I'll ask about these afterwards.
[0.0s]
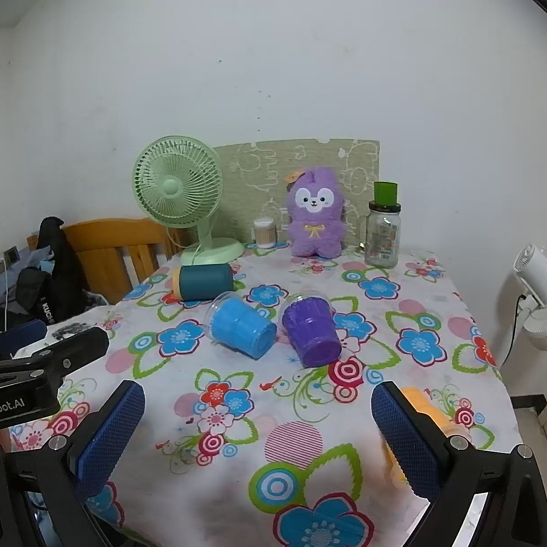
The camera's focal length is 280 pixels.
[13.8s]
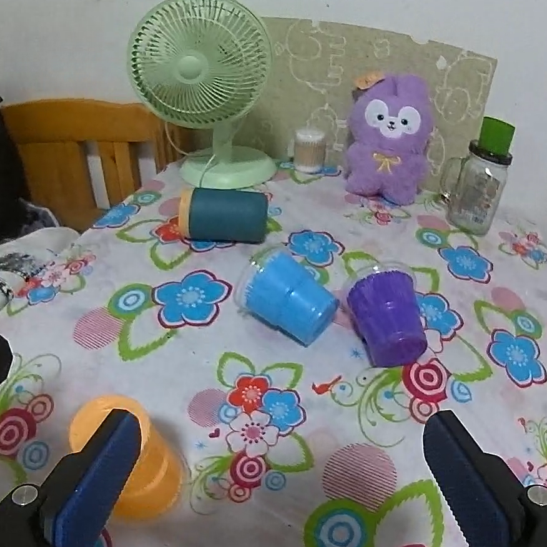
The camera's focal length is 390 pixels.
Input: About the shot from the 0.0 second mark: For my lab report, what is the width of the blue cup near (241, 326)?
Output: Just about 64 millimetres.
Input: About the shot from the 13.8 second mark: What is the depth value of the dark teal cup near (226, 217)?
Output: Around 466 millimetres.
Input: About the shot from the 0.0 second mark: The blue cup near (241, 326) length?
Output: close to 92 millimetres
